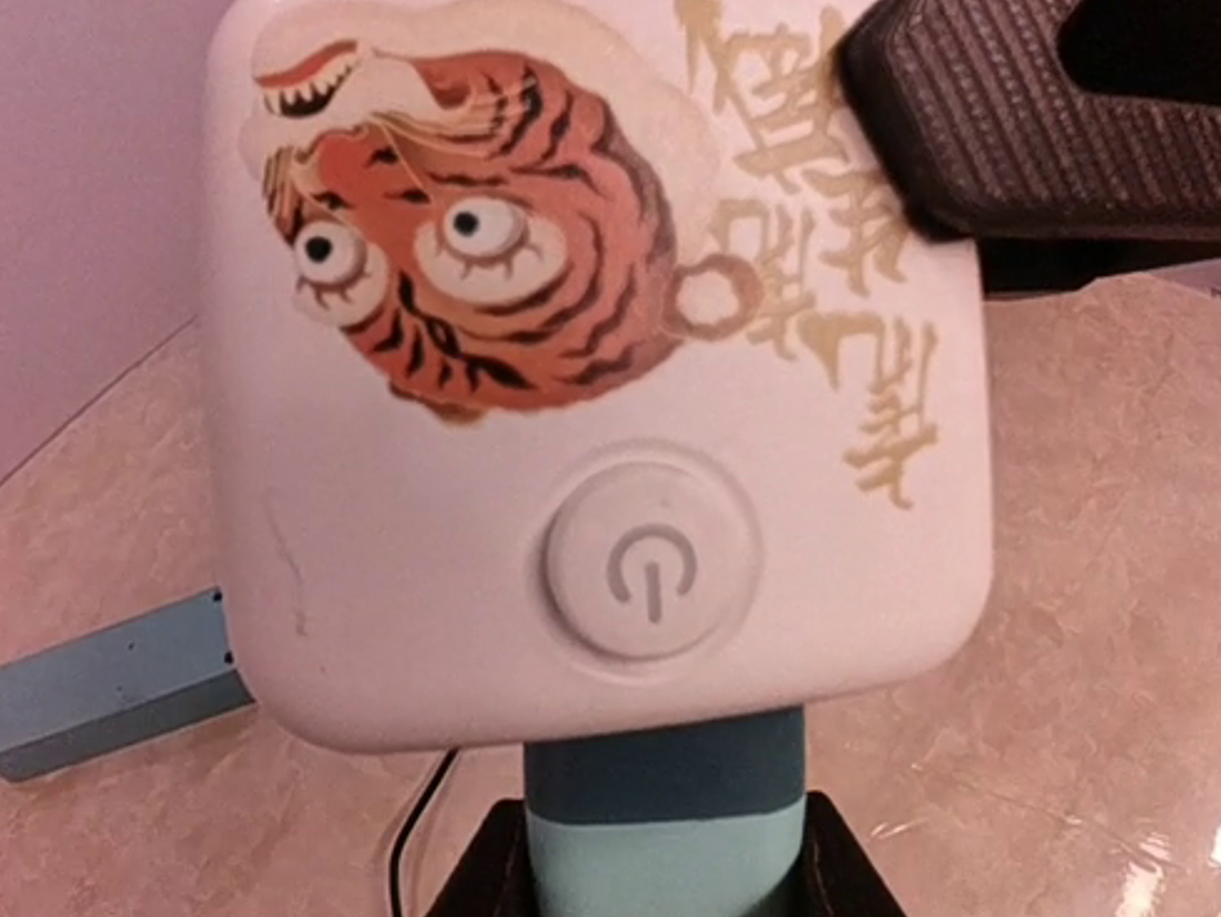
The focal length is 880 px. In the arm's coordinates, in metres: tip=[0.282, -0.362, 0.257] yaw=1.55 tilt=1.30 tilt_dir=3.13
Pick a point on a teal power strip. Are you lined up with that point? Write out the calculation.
Teal power strip: at (153, 674)
Where the gripper would land if it went straight down: (656, 831)
Error right in the picture ≈ -0.230 m
Error up in the picture ≈ 0.137 m
Picture right, in the arm's axes = (cos(yaw), sin(yaw)) = (cos(1.55), sin(1.55)) = (0.021, 1.000)
Picture up, in the arm's axes = (-sin(yaw), cos(yaw)) = (-1.000, 0.021)
Move = error right · picture right + error up · picture up = -0.230 · (0.021, 1.000) + 0.137 · (-1.000, 0.021) = (-0.142, -0.227) m
New position = tip + move = (0.282, -0.362) + (-0.142, -0.227) = (0.140, -0.589) m
Distance to move = √((-0.142)² + (-0.227)²) = 0.268 m
Lined up (within 0.02 m)? 0.268 ≥ 0.02, so no
